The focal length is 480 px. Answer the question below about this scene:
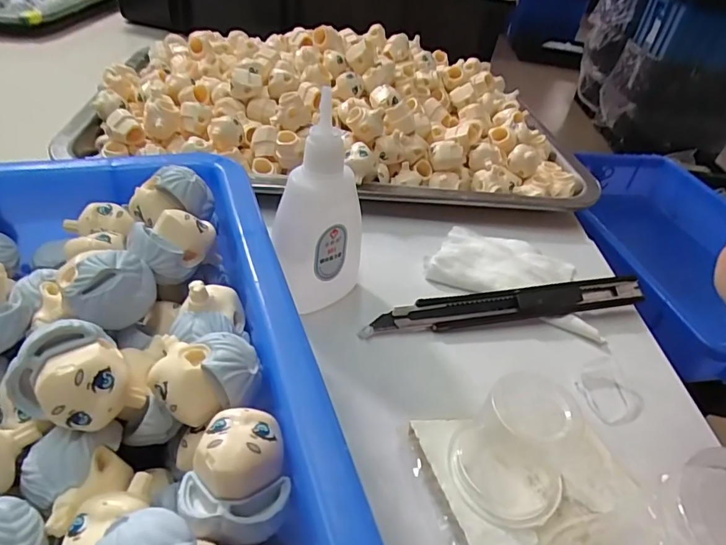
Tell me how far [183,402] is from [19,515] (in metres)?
0.039

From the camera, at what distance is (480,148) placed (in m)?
0.322

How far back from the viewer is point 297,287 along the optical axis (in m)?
0.215

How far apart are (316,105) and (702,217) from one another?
0.660 m

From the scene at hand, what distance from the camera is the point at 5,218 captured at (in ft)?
0.595

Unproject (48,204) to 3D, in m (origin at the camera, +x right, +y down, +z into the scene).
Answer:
(-0.121, -0.026, 0.185)

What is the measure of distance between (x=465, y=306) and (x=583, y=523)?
102mm

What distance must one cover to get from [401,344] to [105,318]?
12.4cm

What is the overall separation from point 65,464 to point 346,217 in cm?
13.5

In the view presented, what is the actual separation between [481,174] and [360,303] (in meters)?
0.143

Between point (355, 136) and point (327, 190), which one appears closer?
point (327, 190)

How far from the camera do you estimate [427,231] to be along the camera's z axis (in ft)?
0.980

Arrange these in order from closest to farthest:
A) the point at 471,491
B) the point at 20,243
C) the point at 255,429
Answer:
the point at 255,429 → the point at 471,491 → the point at 20,243

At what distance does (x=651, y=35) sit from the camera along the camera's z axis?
7.461 feet

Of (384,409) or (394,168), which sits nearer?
(384,409)

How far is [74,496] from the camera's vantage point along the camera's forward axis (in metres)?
0.113

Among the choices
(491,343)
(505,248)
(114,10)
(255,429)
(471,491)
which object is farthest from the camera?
(114,10)

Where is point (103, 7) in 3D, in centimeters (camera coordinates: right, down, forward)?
(-30.0, -30.7, 55.6)

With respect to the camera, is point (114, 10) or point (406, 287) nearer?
point (406, 287)

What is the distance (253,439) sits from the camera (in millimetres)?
106

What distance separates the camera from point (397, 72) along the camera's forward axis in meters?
0.355

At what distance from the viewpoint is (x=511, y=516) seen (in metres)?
0.153

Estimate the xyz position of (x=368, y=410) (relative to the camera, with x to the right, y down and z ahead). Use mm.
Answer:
(2, 54, 190)
